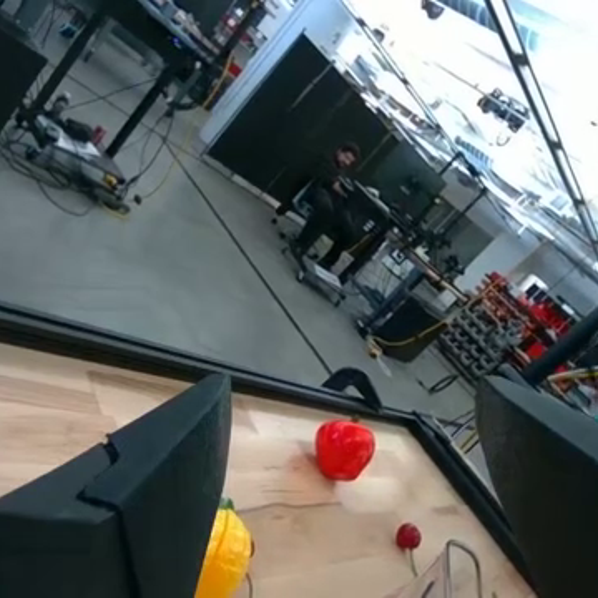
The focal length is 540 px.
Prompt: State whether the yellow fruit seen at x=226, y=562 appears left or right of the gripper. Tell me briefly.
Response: Going by the photo, left.

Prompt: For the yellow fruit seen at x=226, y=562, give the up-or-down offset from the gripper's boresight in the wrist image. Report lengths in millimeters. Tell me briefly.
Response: Roughly 168 millimetres down.

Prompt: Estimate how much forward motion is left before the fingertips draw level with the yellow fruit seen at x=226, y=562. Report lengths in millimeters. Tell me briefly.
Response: About 122 millimetres, forward only.

